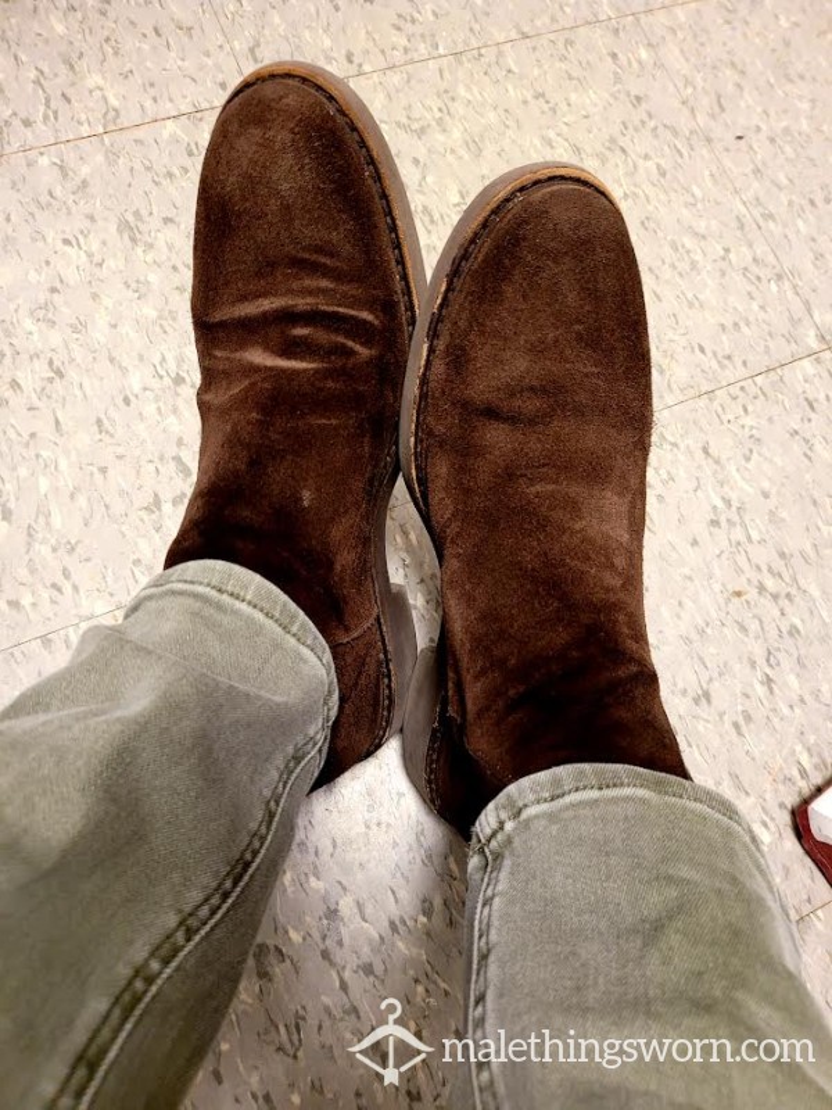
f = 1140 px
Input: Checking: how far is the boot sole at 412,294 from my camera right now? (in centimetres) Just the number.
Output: 47.7
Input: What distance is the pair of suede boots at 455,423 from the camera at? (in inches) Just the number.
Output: 18.2
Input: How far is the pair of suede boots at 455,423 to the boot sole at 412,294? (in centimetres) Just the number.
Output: 5.9
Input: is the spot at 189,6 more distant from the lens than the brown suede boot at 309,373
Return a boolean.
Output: true
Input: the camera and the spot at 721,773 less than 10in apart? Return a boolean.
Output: false
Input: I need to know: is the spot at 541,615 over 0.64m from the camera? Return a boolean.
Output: false
